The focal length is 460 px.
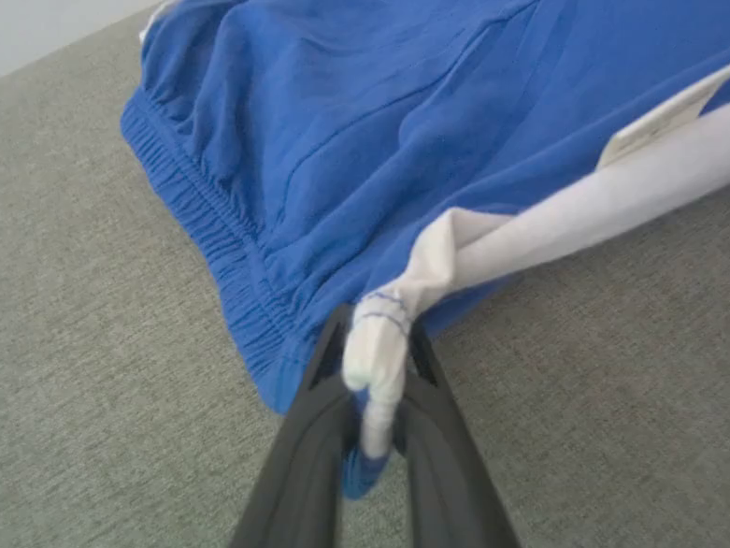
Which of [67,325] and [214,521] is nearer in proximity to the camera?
[214,521]

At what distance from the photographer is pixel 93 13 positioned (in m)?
0.448

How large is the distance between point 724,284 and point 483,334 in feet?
0.285

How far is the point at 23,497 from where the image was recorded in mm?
156

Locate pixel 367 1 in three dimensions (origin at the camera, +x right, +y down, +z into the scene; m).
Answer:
(0.001, -0.138, 0.223)

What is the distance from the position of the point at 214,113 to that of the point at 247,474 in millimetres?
130

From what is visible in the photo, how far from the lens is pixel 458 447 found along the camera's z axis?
67 mm

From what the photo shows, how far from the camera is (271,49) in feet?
0.623

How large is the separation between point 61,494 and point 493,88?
0.214 meters

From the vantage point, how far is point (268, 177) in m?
0.170

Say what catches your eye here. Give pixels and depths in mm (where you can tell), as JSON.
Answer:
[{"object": "small white tag", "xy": [668, 113]}, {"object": "gathered waistband", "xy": [206, 207], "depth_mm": 175}]

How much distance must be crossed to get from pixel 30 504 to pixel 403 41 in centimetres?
22.8

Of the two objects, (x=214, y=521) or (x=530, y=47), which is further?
(x=530, y=47)

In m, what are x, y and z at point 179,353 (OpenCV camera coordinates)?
(-0.066, 0.028, 0.168)

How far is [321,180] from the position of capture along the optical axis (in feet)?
0.520

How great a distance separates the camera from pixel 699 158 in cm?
10.3

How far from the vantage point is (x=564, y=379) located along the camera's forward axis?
14.5 cm

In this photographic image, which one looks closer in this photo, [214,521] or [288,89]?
[214,521]
